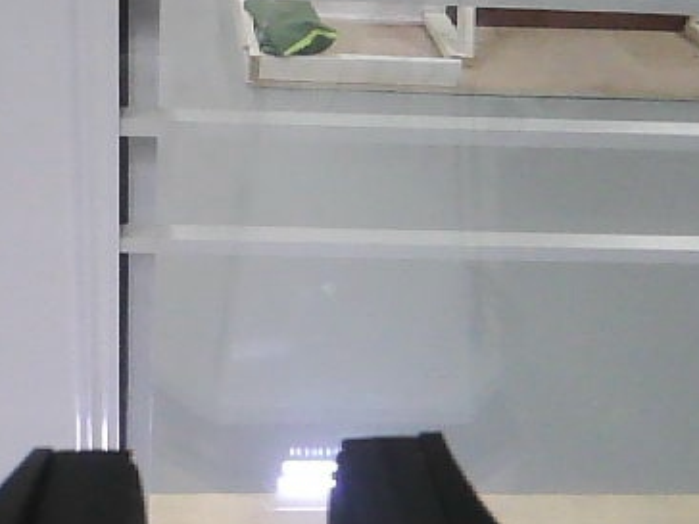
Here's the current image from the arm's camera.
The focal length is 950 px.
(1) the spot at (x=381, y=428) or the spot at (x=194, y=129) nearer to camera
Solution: The spot at (x=194, y=129).
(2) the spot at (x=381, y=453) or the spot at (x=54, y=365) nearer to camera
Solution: The spot at (x=381, y=453).
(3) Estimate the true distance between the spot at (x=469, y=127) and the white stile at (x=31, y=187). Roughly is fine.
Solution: Roughly 20 cm.
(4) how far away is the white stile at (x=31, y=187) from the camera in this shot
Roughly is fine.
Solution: Roughly 42 cm.
